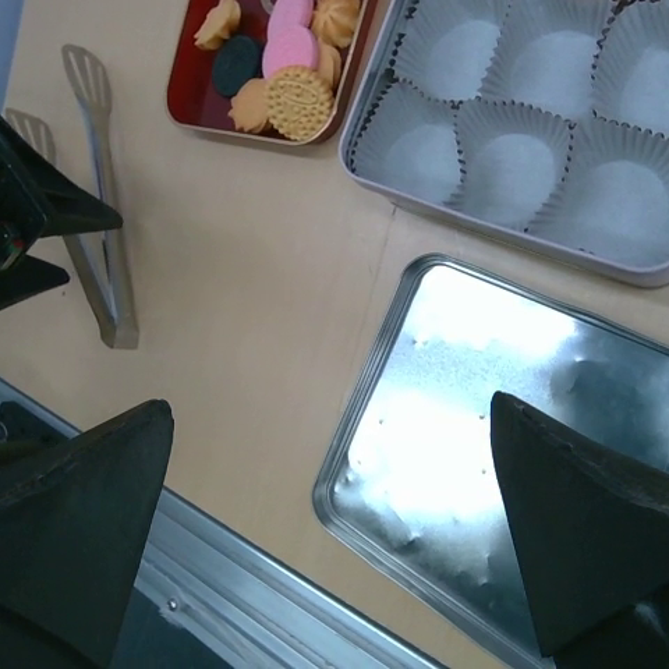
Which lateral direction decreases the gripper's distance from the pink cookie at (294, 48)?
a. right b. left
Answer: b. left
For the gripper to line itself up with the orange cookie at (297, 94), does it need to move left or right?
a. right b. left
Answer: b. left
